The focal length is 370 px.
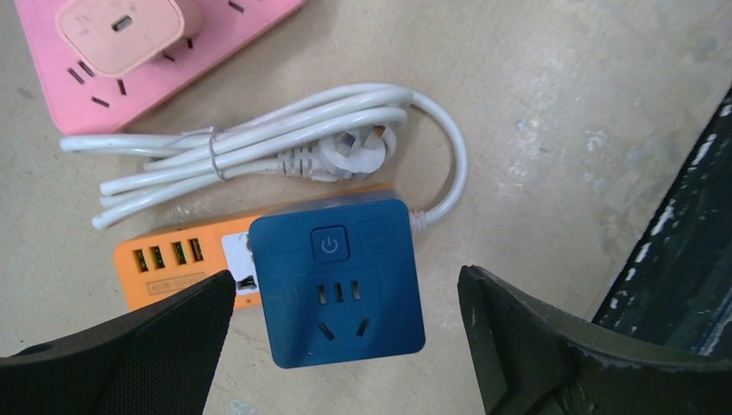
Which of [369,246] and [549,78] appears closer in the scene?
[369,246]

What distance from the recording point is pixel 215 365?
12.6 centimetres

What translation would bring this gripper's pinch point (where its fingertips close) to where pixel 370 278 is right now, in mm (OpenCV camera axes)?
(8, 1, -12)

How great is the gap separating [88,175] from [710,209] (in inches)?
14.68

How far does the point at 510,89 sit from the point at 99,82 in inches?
8.54

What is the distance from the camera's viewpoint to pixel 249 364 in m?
0.24

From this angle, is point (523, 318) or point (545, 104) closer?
point (523, 318)

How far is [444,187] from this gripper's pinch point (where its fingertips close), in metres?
0.10

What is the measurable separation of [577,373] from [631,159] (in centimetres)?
19.2

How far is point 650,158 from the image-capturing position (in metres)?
0.22

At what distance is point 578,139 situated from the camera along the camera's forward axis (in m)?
0.21

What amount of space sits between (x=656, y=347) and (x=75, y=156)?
28.5 centimetres

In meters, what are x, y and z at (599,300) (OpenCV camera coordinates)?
(0.142, 0.056, 0.230)

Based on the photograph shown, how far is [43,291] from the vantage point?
0.23m

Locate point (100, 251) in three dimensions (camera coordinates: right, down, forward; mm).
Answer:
(-170, 25, 230)

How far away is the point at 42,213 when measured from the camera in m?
0.23

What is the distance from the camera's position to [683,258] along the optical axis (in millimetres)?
221

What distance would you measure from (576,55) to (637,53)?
3.5cm

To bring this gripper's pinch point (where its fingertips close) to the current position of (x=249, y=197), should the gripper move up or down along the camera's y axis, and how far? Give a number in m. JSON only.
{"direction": "up", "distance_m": 0.032}

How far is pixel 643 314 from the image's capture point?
227mm

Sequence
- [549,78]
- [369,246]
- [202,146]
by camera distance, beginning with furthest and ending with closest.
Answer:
[549,78] > [202,146] > [369,246]

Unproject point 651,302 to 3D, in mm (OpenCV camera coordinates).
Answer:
(172, 56, 226)

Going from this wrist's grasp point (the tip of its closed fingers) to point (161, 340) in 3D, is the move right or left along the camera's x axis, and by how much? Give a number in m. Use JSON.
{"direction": "left", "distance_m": 0.045}

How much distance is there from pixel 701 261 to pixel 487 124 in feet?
0.51

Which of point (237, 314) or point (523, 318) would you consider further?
point (237, 314)

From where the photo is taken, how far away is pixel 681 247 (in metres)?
0.22

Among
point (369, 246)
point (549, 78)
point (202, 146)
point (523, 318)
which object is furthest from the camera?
point (549, 78)
